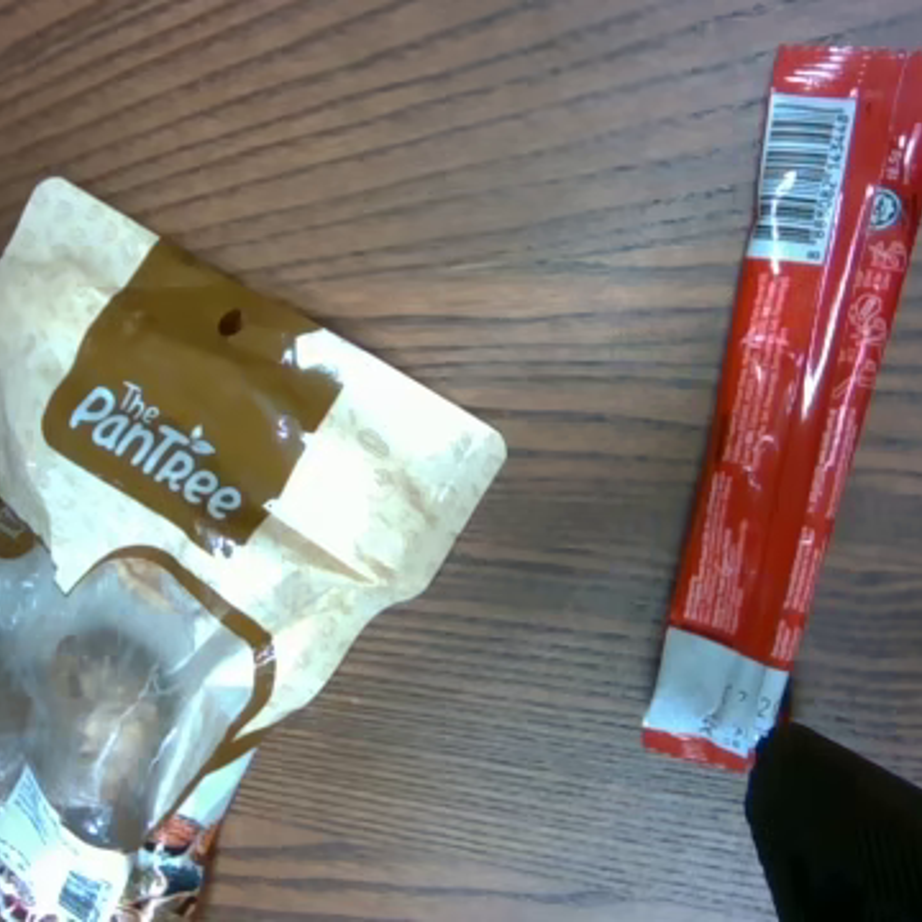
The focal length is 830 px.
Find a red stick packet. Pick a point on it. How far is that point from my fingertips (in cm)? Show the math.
Where the fingertips would meet: at (354, 762), depth ≈ 9.5 cm
Red stick packet: at (861, 101), depth ≈ 16.3 cm
Ahead = object depth − fingertip depth = 16.3 − 9.5 = 6.8 cm
Right of the fingertips ≈ 10.0 cm
Down from the fingertips ≈ -10.5 cm
Distance = √(ahead² + right² + down²) = √(6.8² + 10.0² + (-10.5)²) = 16.0 cm
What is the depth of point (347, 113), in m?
0.209
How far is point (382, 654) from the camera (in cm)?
23.1
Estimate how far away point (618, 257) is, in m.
0.189
